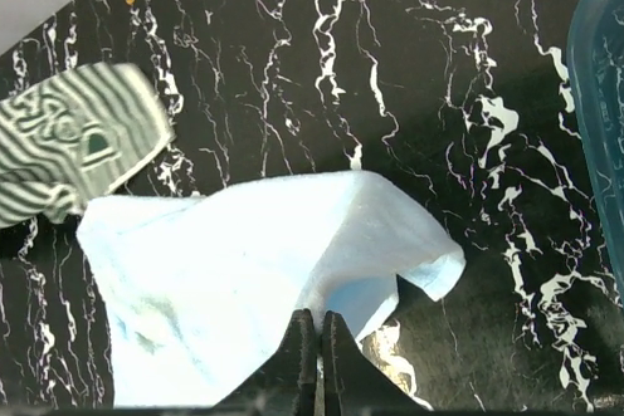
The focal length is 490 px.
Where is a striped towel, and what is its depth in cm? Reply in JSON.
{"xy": [53, 147], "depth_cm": 57.2}
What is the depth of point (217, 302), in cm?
51.4
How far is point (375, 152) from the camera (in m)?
0.438
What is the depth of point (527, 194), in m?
0.380
